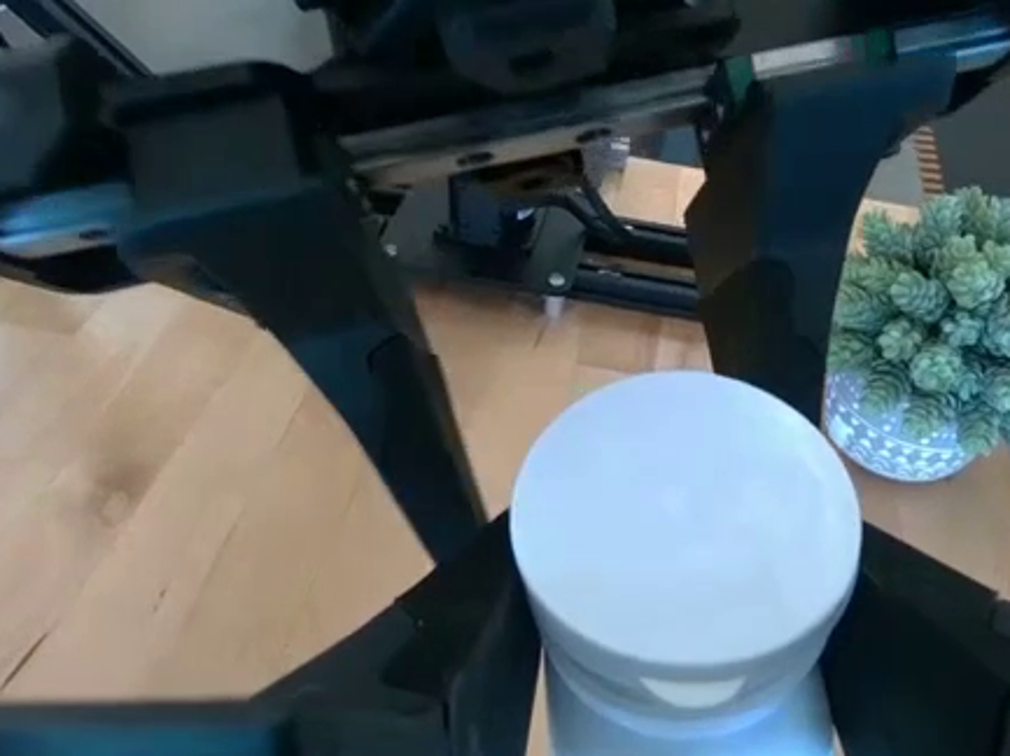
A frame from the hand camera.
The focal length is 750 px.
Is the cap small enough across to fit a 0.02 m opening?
nope

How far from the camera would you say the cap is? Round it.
Roughly 0.08 m from the viewpoint.

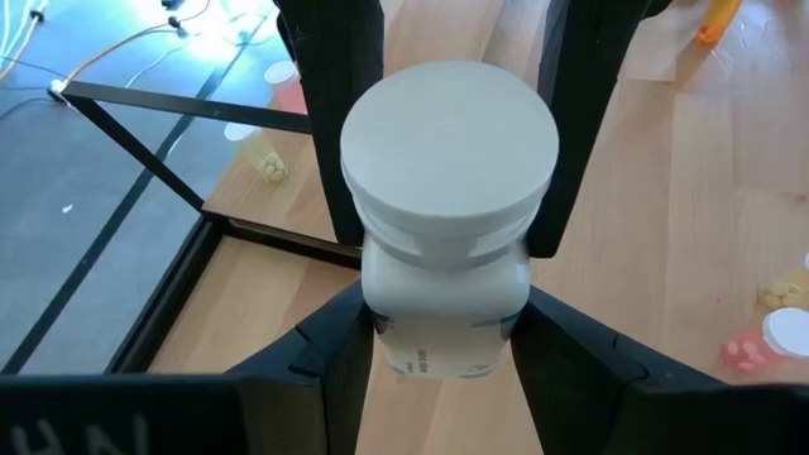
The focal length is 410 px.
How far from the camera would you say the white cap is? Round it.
Roughly 0.07 m from the viewpoint.

